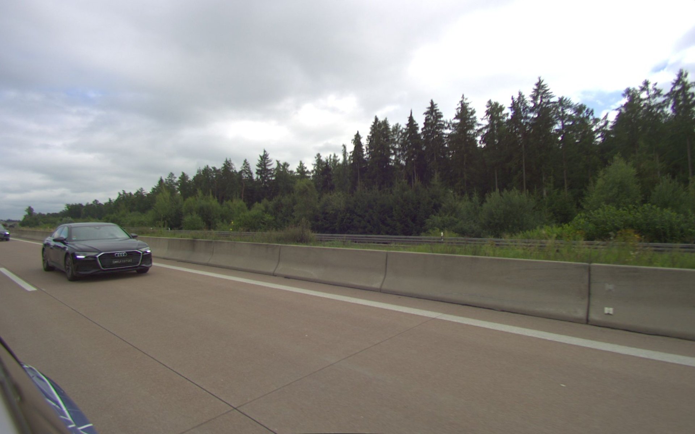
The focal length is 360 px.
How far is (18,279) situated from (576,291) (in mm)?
13026

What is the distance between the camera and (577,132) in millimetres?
69602

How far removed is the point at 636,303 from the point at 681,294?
1.55 ft

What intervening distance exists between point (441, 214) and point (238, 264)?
38364mm

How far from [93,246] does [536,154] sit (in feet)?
231

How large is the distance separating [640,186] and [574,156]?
4323 cm

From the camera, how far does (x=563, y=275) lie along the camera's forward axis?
5.38m

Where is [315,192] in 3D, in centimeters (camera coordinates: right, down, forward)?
(-431, -361, 5896)

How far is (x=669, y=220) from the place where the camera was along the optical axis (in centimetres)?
2066

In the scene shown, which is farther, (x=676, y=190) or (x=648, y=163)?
(x=648, y=163)

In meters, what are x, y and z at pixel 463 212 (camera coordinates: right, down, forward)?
(15.66, -0.35, 46.65)

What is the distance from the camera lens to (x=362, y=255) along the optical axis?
7860mm

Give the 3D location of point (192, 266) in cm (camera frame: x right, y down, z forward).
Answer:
(-496, 163, 1194)

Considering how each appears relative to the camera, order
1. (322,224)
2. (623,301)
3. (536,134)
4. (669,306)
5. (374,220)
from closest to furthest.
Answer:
(669,306)
(623,301)
(374,220)
(322,224)
(536,134)

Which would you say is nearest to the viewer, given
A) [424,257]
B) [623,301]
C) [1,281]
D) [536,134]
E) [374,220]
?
[623,301]

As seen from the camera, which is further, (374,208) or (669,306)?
(374,208)

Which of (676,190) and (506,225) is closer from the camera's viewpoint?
(676,190)

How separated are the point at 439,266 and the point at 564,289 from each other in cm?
200

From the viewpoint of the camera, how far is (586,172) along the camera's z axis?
7632 centimetres

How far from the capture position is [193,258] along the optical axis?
12.7m

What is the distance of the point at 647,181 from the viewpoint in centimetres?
3243

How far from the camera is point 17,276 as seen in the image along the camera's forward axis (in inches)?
401

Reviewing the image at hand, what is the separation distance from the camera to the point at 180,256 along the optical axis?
43.6ft
